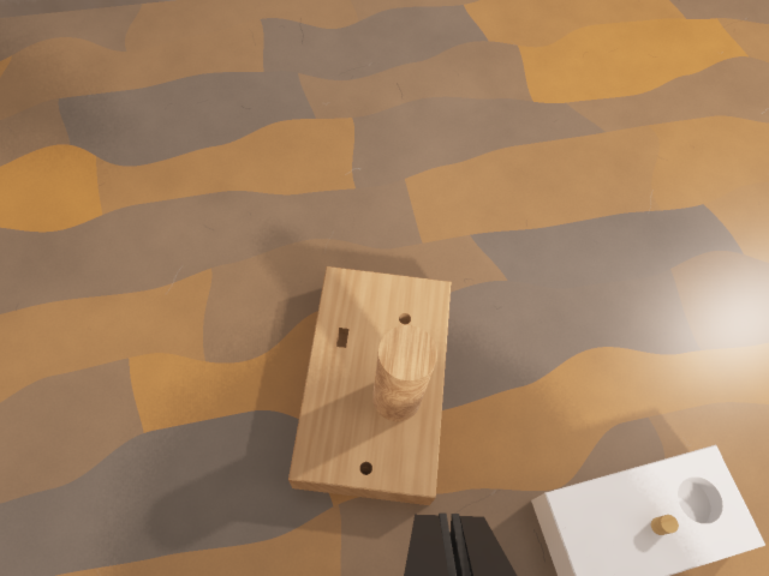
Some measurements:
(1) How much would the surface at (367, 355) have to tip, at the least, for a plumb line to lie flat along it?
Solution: 90°
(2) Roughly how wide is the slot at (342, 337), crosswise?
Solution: 0.2in
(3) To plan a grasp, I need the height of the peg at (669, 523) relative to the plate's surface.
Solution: 0.4in
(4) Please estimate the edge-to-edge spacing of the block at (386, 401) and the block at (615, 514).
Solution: 1.7in
